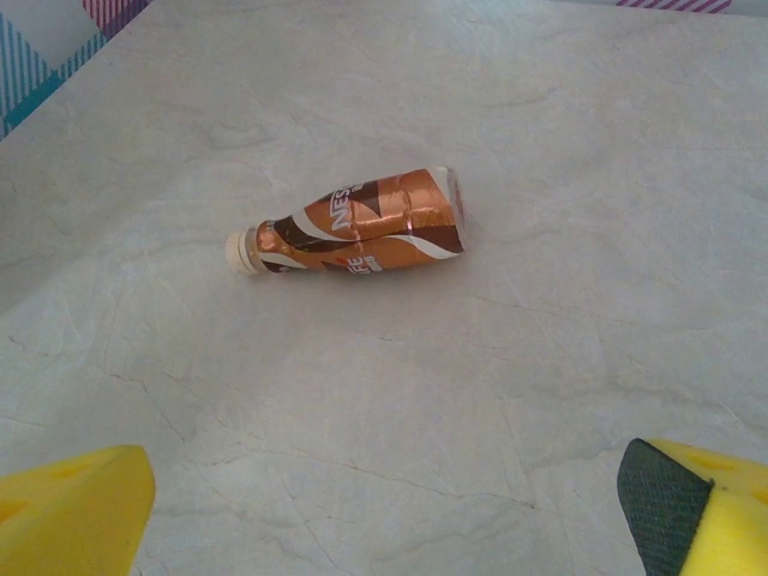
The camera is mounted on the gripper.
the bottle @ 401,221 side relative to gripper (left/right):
right
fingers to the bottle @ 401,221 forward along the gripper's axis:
19.8 cm
